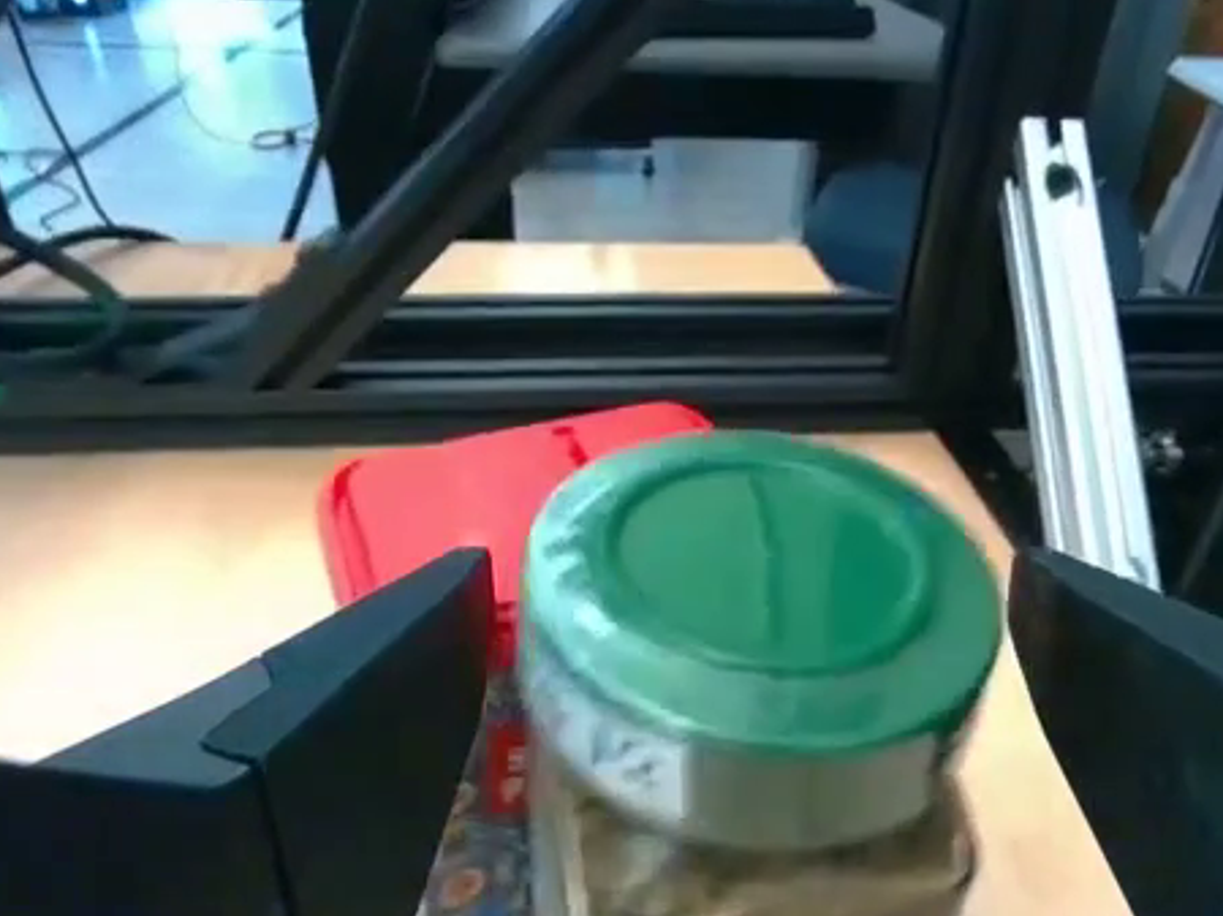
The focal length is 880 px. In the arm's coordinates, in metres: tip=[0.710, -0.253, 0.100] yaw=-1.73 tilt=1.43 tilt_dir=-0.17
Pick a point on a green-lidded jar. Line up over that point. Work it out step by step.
Green-lidded jar: at (754, 602)
Spot straight below the gripper: (749, 599)
Error right in the image: about -0.003 m
Error up in the image: about -0.024 m
Image right, in the arm's axes = (cos(yaw), sin(yaw)) = (cos(-1.73), sin(-1.73)) = (-0.159, -0.987)
Image up, in the arm's axes = (-sin(yaw), cos(yaw)) = (0.987, -0.159)
Move = error right * image right + error up * image up = -0.003 * (-0.159, -0.987) + (-0.024) * (0.987, -0.159) = (-0.023, 0.007) m
New position = tip + move = (0.710, -0.253) + (-0.023, 0.007) = (0.687, -0.246) m
Length of the move = sqrt((-0.023)^2 + 0.007^2) = 0.024 m
Lined up already (within 0.02 m)? 0.024 >= 0.02, so no
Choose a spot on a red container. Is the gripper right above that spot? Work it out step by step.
Red container: at (428, 493)
Spot straight below the gripper: (749, 599)
Error right in the image: about -0.045 m
Error up in the image: about 0.024 m
Image right, in the arm's axes = (cos(yaw), sin(yaw)) = (cos(-1.73), sin(-1.73)) = (-0.159, -0.987)
Image up, in the arm's axes = (-sin(yaw), cos(yaw)) = (0.987, -0.159)
Move = error right * image right + error up * image up = -0.045 * (-0.159, -0.987) + 0.024 * (0.987, -0.159) = (0.031, 0.041) m
New position = tip + move = (0.710, -0.253) + (0.031, 0.041) = (0.741, -0.212) m
Length of the move = sqrt(0.031^2 + 0.041^2) = 0.051 m
Lined up (within 0.02 m)? 0.051 >= 0.02, so no
